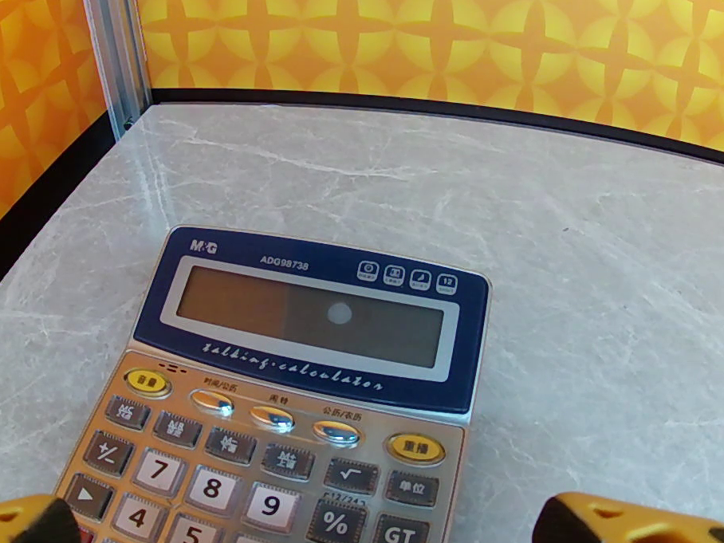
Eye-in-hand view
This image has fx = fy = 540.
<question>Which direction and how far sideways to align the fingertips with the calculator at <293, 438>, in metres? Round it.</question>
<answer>0.01 m right.</answer>
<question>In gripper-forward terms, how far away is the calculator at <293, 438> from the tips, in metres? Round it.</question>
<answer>0.07 m.</answer>
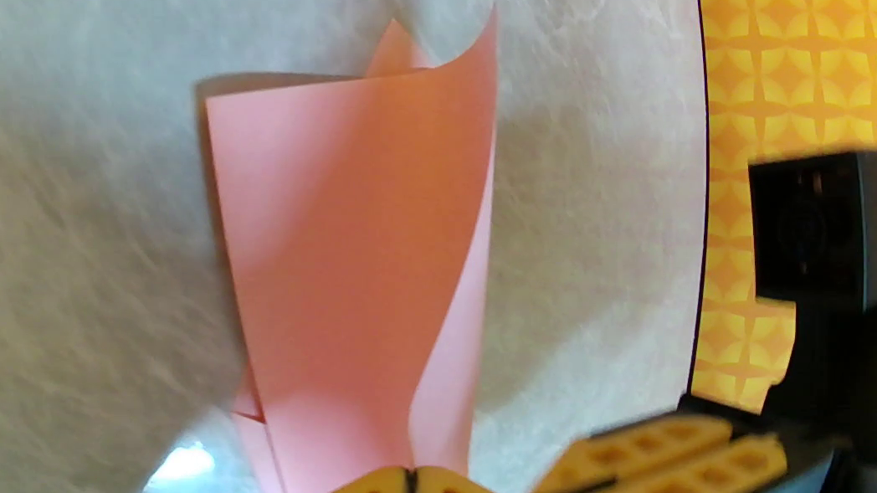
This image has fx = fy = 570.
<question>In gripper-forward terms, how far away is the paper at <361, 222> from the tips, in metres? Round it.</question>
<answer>0.05 m.</answer>
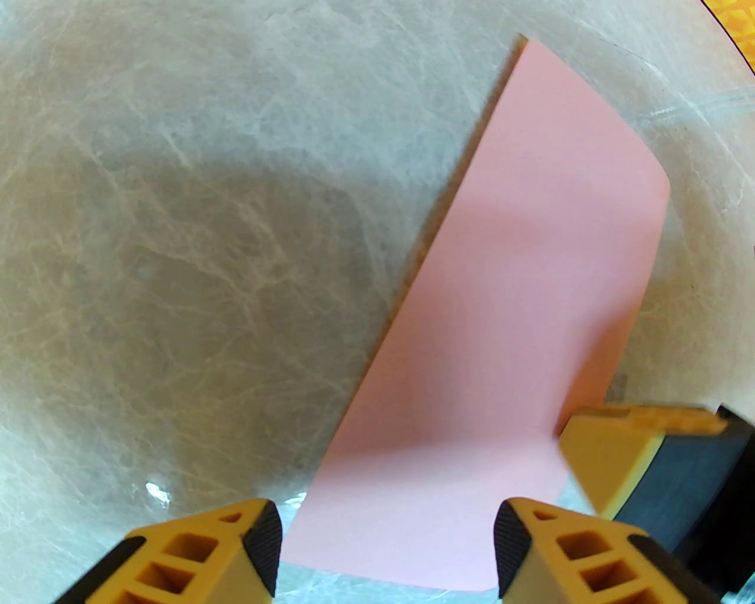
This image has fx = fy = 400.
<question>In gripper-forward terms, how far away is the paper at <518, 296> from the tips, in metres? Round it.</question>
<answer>0.05 m.</answer>
